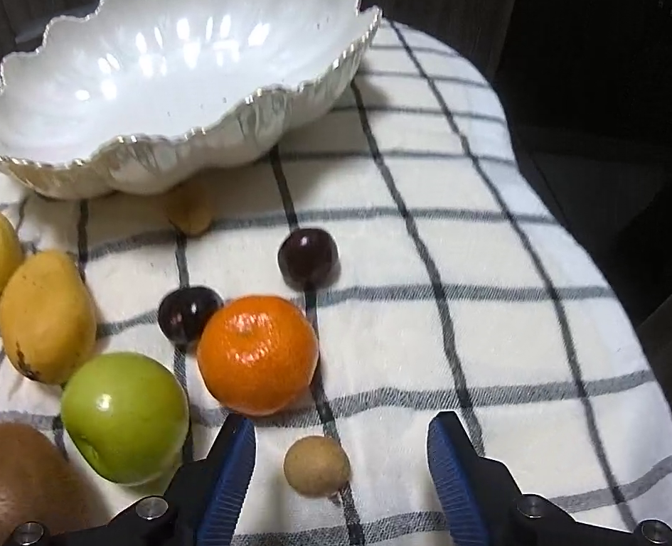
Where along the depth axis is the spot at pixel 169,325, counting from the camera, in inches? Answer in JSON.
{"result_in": 6.9}
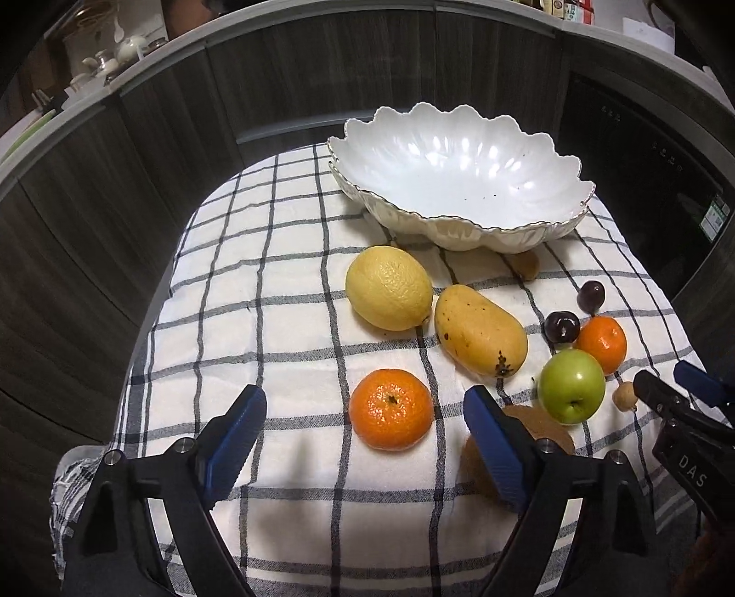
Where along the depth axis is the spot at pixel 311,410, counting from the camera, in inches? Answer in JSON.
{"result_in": 7.0}
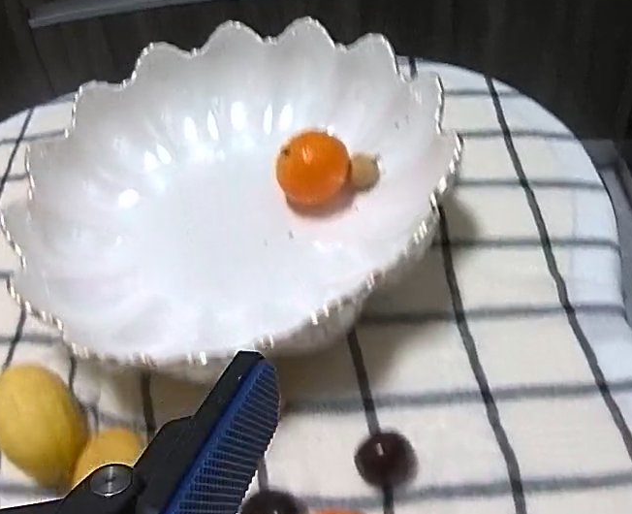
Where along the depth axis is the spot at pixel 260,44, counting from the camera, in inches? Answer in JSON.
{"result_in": 17.2}
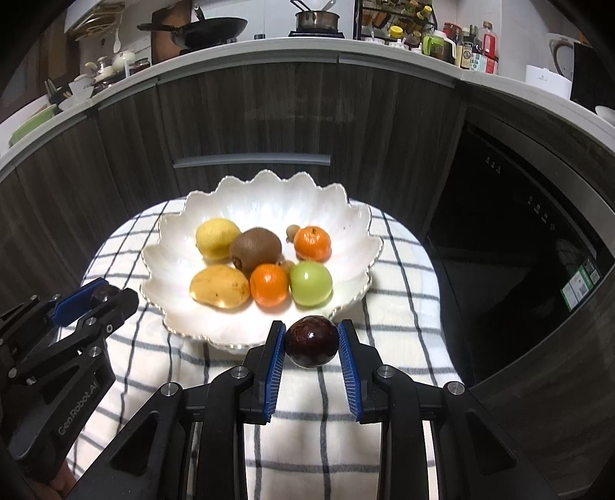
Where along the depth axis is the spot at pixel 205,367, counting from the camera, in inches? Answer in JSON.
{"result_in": 8.6}
